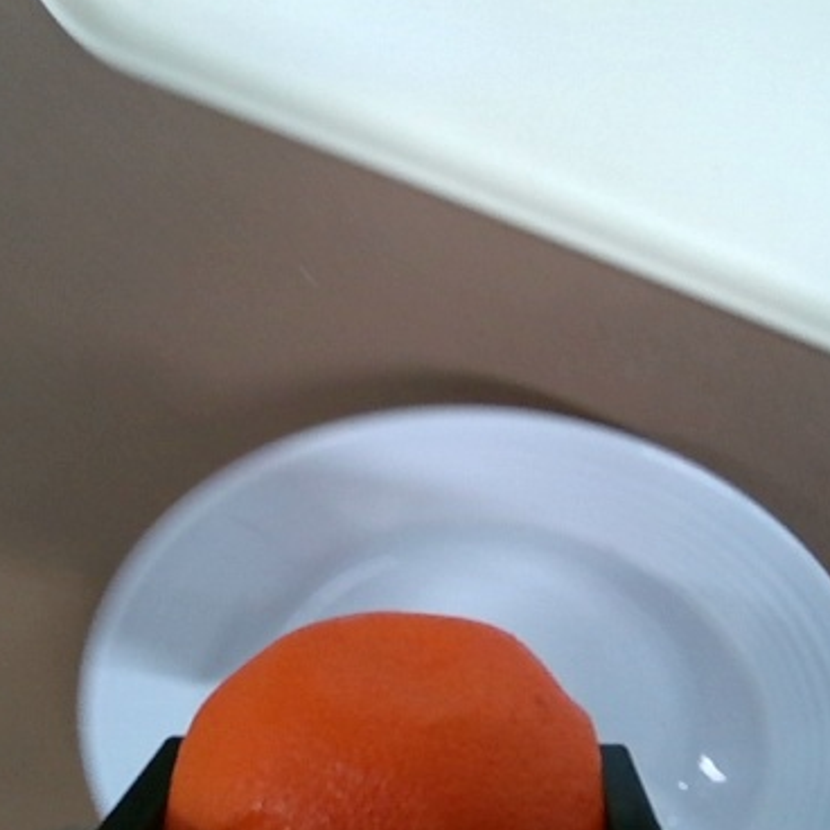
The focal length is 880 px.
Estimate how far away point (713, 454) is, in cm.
23.4
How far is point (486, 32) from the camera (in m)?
0.20
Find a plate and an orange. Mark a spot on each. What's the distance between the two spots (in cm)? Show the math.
Plate: pixel (711, 650), depth ≈ 24.0 cm
Orange: pixel (386, 817), depth ≈ 11.3 cm
Gap across the image ≈ 8.0 cm
Depth gap = 24.0 - 11.3 = 12.7 cm
Distance = √(gap across the image² + depth gap²) = √(8.0² + 12.7²) = 15.0 cm
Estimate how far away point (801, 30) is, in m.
0.19
